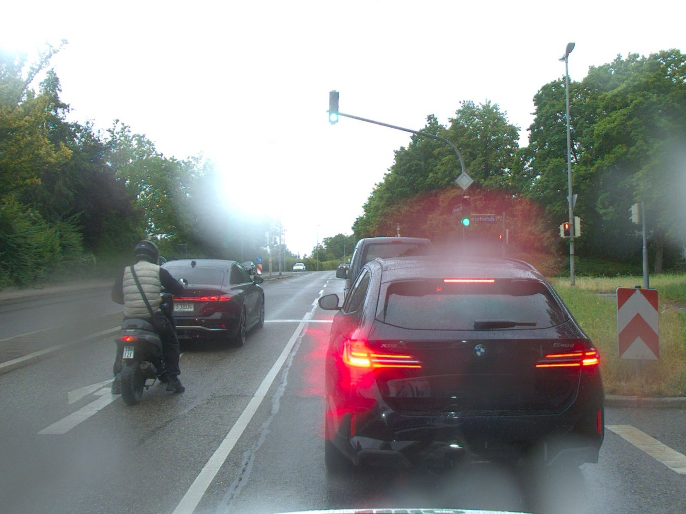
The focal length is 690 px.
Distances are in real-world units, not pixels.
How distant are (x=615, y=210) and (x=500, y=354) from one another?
139 feet

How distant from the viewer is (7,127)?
26.6 meters

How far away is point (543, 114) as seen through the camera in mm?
49896

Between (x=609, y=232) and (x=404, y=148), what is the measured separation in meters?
25.3

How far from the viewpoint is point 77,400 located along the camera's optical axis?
300 inches

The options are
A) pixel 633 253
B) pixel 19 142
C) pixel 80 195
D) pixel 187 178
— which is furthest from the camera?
pixel 187 178

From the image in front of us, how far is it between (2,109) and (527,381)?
2724cm

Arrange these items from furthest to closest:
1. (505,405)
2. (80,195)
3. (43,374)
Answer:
(80,195) → (43,374) → (505,405)

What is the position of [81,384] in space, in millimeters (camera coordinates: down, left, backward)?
(1465, 3129, -8463)

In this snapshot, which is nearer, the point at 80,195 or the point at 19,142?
the point at 19,142

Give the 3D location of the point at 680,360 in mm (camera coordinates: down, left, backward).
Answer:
(1132, -3864, -7780)

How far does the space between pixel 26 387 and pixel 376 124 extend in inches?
520

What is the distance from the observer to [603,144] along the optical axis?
44.7m

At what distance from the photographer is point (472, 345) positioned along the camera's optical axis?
4.14 meters

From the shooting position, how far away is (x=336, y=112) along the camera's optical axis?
19.2m

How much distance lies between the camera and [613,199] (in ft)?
162

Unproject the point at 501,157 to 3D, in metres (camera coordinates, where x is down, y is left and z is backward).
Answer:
(-8.07, -13.57, -58.56)

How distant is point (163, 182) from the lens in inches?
2733

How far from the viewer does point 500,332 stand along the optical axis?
13.6 ft

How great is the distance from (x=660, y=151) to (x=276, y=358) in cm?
1370

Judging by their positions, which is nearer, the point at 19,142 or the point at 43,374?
the point at 43,374

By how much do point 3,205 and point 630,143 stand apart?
1418 inches

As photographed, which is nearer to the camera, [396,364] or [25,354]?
[396,364]
